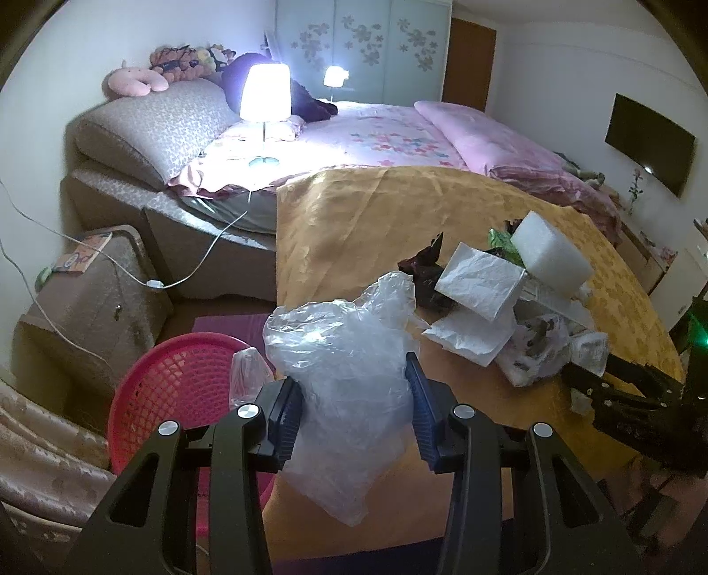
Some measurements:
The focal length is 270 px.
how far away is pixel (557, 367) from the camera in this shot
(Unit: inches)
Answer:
6.5
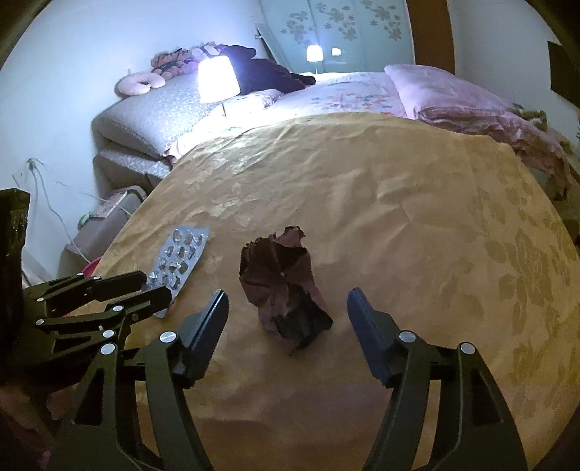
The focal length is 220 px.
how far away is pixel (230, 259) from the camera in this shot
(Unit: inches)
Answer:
7.0
